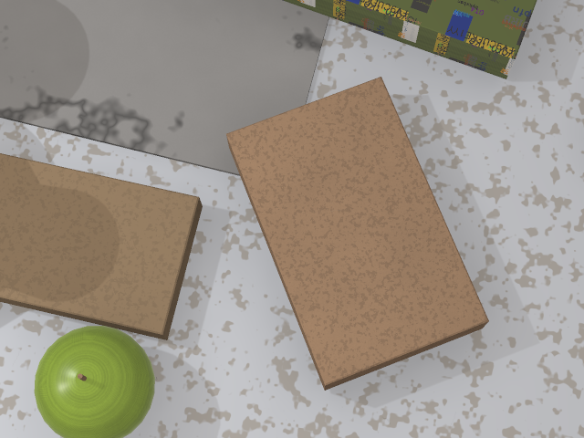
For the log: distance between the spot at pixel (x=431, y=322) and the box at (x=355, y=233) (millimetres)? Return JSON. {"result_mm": 63}
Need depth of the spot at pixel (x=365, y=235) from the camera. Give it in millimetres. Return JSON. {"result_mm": 590}
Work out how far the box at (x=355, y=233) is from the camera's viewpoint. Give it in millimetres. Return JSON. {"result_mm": 590}
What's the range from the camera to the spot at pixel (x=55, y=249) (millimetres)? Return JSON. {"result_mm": 599}
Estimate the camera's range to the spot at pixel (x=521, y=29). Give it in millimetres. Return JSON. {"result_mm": 615}
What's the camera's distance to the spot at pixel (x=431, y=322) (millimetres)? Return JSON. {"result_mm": 577}
